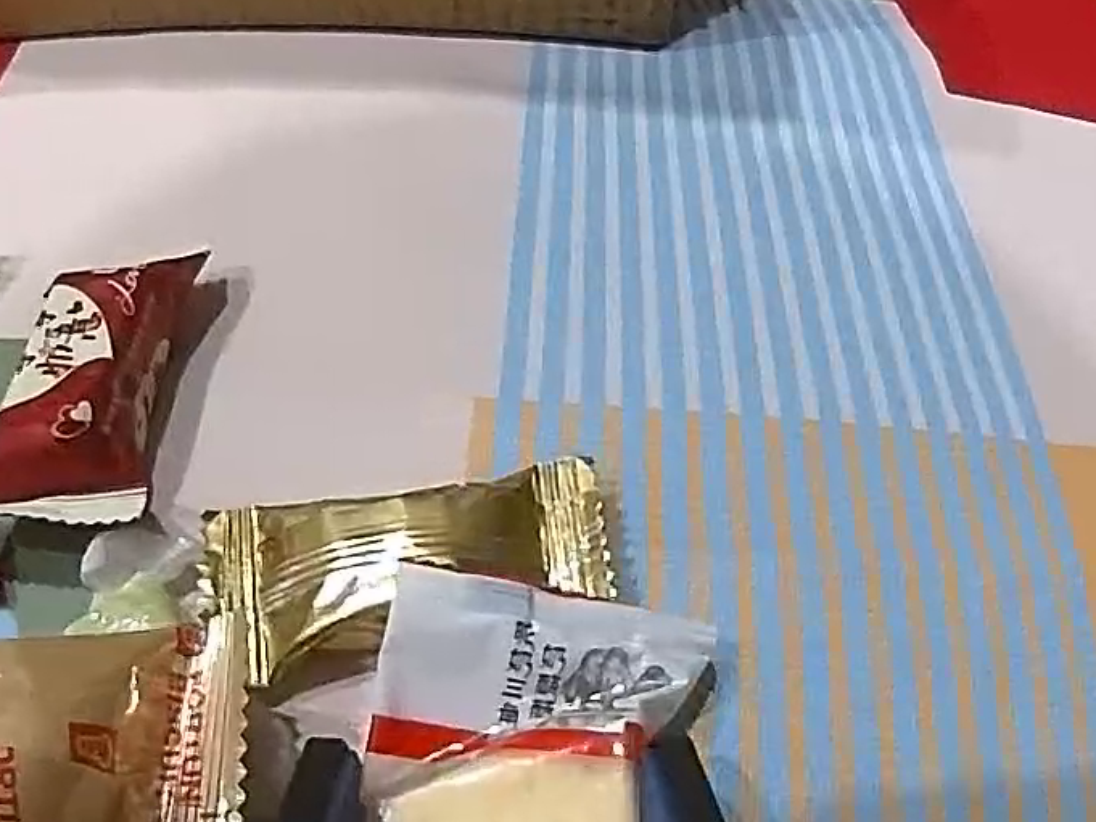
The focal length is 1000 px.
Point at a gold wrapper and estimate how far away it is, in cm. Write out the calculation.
Position in the image: (298, 578)
Edge pixels: (217, 605), (608, 540)
Apparent size = sqrt((608 - 217)^2 + (605 - 540)^2) = 396 px
Physical size ≈ 5.6 cm
Distance from the camera = focal length * physical size / apparent size = 1000 * 5.6 / 396 = 14.1 cm
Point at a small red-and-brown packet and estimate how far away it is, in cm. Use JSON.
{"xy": [65, 454], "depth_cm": 13.9}
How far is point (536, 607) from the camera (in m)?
0.124
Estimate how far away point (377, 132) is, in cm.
20.7
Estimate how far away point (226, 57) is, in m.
0.227
